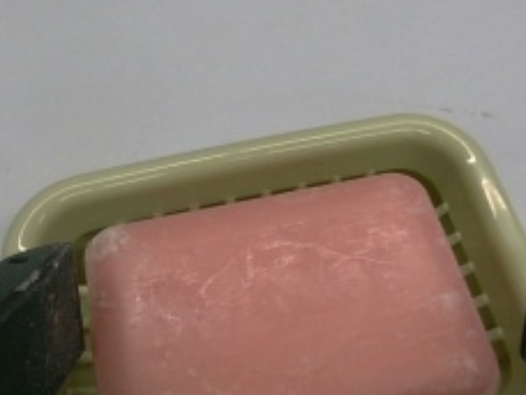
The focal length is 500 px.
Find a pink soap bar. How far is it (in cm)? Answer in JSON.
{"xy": [289, 343], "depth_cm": 9.4}
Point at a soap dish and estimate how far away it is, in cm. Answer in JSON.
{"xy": [409, 144], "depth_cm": 13.0}
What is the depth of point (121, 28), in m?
0.187
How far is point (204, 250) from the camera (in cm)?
10.1
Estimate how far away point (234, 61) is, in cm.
18.0
